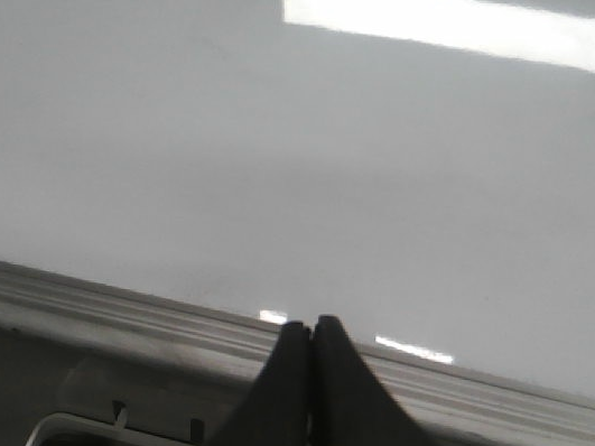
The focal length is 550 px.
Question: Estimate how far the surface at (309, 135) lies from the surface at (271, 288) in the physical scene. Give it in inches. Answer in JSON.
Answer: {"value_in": 2.1}

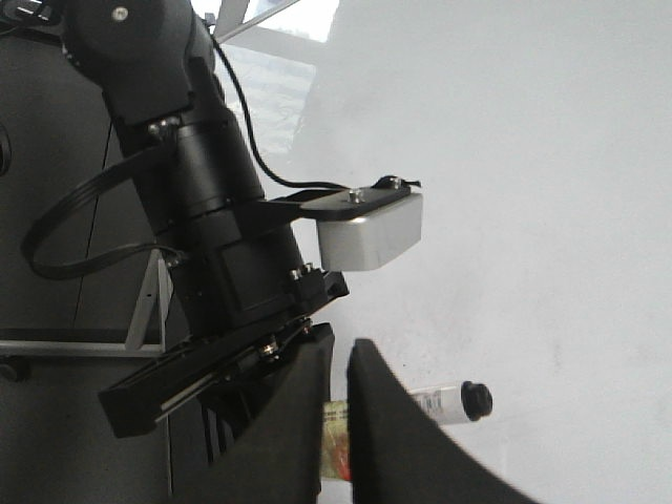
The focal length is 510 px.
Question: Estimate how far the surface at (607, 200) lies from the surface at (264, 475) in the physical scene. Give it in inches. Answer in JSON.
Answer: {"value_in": 14.6}

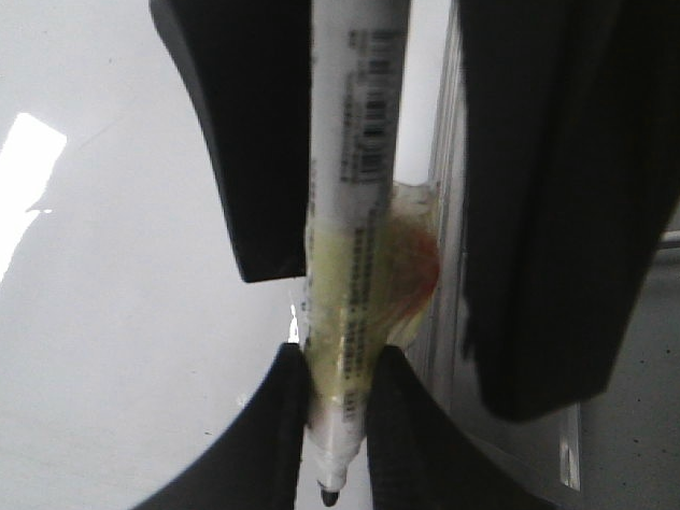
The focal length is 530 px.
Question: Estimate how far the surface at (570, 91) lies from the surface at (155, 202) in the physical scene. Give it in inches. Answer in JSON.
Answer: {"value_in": 7.9}

